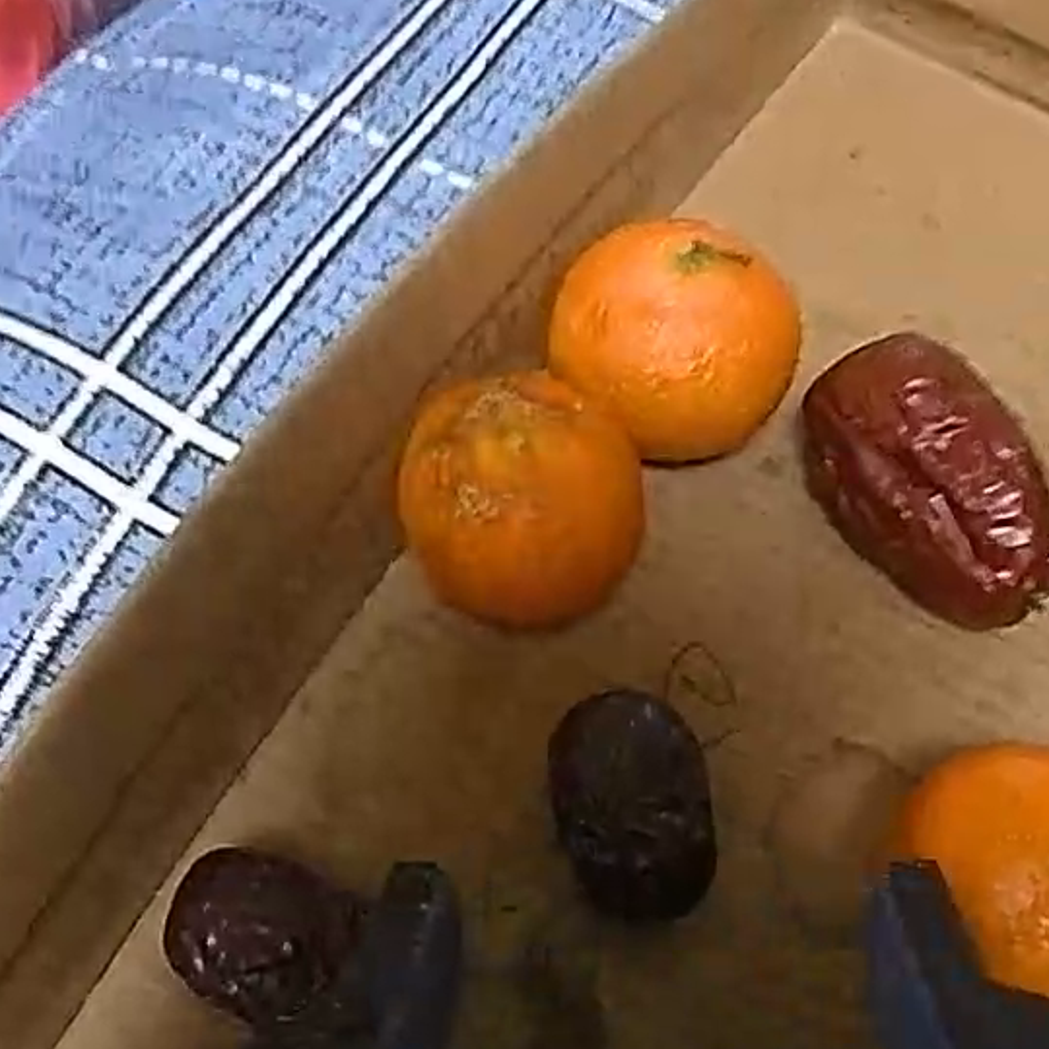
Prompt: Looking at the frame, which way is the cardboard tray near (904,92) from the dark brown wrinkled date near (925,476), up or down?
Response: Up.

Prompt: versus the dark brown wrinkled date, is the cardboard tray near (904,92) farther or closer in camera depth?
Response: Farther.

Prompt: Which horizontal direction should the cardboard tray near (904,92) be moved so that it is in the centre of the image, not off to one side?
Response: Left.

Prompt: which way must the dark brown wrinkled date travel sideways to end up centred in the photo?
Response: Left.

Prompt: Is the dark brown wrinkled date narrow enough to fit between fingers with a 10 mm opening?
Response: Nope.

